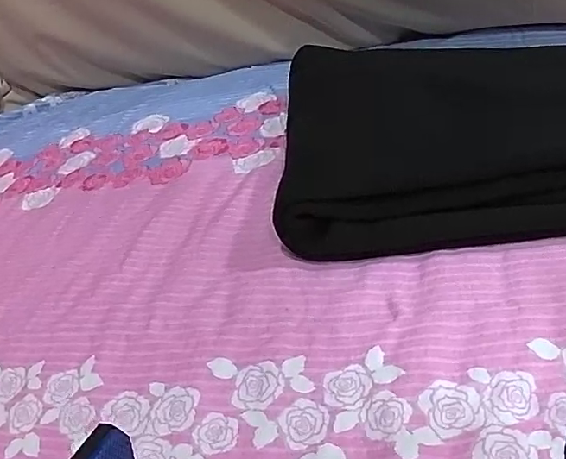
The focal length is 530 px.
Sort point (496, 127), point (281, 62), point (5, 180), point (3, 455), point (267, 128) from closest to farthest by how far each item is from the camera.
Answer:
point (3, 455)
point (496, 127)
point (267, 128)
point (5, 180)
point (281, 62)

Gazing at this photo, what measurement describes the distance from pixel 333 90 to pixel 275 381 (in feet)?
0.721

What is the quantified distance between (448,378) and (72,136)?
0.455 m

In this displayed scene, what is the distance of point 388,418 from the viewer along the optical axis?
198mm

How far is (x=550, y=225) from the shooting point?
0.254 meters

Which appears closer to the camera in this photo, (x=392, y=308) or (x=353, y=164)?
(x=392, y=308)

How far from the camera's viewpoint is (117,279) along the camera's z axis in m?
0.310

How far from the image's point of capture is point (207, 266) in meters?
0.301

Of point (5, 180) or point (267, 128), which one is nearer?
point (267, 128)

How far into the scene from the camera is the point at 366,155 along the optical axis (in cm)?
28.6

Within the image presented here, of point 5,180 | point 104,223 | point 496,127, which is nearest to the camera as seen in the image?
point 496,127

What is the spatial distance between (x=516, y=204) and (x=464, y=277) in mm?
51

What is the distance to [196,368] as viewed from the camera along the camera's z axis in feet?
0.790

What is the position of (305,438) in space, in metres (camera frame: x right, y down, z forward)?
(0.008, 0.083, 0.200)

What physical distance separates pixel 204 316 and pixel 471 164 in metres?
0.158

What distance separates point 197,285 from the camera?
0.952ft

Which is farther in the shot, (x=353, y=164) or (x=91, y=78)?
(x=91, y=78)

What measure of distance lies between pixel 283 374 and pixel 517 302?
0.374 feet

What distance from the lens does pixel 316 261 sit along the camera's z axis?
284 mm

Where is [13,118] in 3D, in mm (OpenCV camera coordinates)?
(-351, -147, 617)

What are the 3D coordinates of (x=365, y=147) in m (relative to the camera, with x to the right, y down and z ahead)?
(0.045, -0.047, 0.294)

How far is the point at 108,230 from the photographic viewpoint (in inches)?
14.05

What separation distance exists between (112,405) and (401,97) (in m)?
0.251
